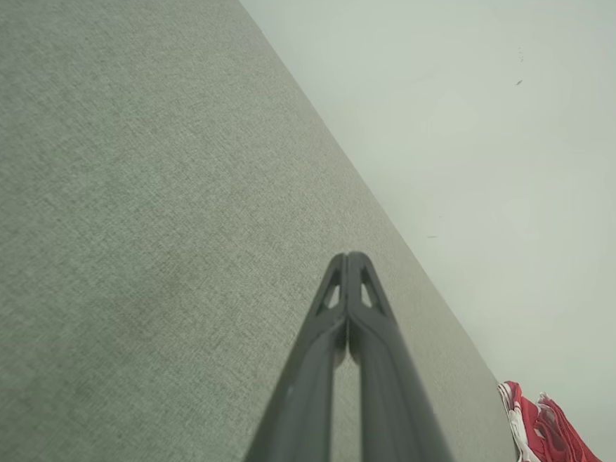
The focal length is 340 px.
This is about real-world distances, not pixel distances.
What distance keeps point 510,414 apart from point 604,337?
332mm

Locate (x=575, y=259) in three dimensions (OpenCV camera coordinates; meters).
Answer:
(0.524, 0.054, 0.609)

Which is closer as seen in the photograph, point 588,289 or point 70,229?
point 70,229

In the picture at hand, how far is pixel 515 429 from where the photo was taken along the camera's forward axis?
0.52 metres

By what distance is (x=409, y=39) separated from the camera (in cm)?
53.0

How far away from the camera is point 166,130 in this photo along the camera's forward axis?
0.807 feet

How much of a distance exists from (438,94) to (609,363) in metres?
0.73

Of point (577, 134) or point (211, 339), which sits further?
point (577, 134)

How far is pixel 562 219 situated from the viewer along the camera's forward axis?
58.5 cm

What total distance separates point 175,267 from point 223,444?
0.324ft

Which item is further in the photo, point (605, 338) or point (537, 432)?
point (605, 338)

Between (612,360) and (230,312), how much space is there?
91.9 centimetres

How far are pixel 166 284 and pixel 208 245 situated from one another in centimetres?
4.3

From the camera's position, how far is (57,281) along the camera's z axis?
6.08 inches

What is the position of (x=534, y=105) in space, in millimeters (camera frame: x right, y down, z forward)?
(366, -205, 524)

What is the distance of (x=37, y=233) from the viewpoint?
0.520 feet

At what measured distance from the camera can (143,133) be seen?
23.0cm

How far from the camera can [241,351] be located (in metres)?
0.20

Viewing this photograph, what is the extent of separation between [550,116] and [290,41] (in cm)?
43.9

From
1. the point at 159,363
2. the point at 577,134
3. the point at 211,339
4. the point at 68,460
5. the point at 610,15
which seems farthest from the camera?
the point at 577,134

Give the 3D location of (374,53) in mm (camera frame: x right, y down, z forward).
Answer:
(106, -283, 549)

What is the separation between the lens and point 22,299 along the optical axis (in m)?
0.14

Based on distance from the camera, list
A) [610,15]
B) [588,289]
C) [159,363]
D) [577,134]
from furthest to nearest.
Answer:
[588,289] > [577,134] > [610,15] > [159,363]
